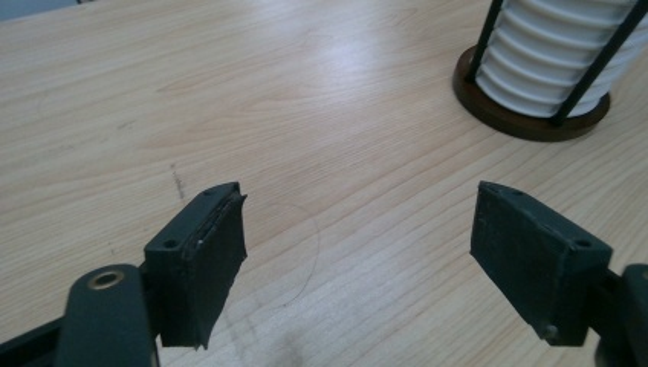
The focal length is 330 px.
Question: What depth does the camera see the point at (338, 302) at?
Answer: About 16.1 centimeters.

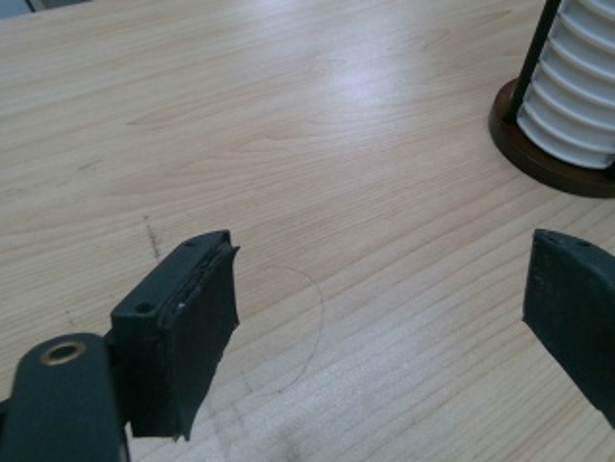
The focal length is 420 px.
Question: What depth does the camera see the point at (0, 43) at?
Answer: About 33.1 centimeters.

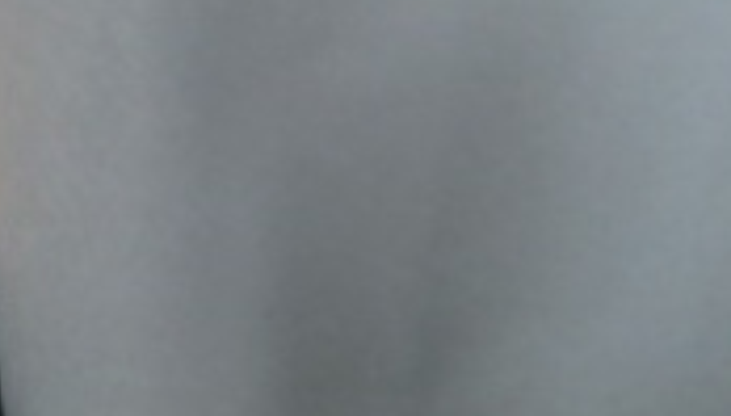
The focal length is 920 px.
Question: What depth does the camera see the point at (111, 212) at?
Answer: About 5.4 centimeters.

